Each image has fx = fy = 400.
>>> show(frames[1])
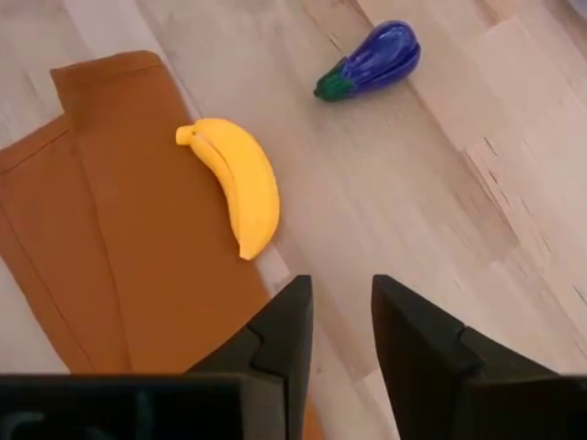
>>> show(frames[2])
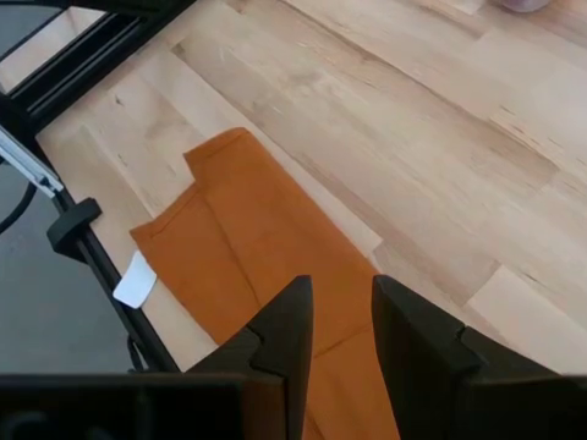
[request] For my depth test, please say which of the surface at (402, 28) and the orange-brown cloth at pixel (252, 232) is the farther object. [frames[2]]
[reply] The surface at (402, 28)
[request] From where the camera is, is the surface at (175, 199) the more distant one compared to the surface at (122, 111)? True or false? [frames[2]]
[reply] False
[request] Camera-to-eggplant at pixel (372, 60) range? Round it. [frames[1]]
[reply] 25 centimetres
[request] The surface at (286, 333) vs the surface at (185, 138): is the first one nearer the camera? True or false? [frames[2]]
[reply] True
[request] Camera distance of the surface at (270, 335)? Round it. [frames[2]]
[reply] 7 centimetres
